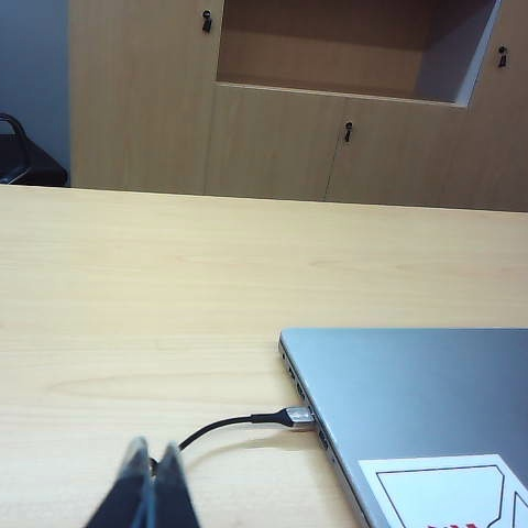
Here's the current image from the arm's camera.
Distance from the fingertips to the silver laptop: 28.4 centimetres.
